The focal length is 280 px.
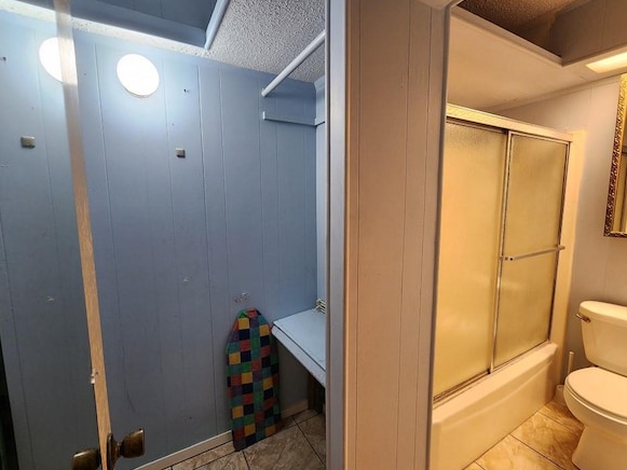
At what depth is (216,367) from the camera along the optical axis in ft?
5.61

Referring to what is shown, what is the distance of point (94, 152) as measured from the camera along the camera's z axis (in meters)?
1.30

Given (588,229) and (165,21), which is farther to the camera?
(588,229)

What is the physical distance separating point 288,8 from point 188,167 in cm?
88

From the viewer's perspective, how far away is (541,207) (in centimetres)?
178

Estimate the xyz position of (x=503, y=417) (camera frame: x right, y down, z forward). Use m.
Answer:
(1.12, 1.08, 1.67)

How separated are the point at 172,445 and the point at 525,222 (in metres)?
2.43

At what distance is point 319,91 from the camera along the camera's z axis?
1852 millimetres

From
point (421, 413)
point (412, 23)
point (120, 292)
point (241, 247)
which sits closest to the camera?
point (412, 23)

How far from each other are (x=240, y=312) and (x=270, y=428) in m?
0.78

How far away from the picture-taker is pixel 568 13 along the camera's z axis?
144 centimetres

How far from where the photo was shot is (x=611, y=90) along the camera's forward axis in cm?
169

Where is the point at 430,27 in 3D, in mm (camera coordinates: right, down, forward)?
(384, -685, 942)

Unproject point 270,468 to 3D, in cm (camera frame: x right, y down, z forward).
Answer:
(-25, 132, 160)

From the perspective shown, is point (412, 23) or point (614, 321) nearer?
point (412, 23)

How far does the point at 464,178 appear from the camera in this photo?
4.49 ft

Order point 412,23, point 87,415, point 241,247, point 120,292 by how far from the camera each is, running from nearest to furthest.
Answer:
point 87,415 → point 412,23 → point 120,292 → point 241,247

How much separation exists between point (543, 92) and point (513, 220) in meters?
0.96

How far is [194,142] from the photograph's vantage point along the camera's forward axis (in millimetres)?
1524

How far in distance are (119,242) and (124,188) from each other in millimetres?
265

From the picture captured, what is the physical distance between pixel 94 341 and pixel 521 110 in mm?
2712

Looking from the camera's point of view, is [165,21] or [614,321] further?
[614,321]

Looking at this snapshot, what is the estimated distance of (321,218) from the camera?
1921 mm
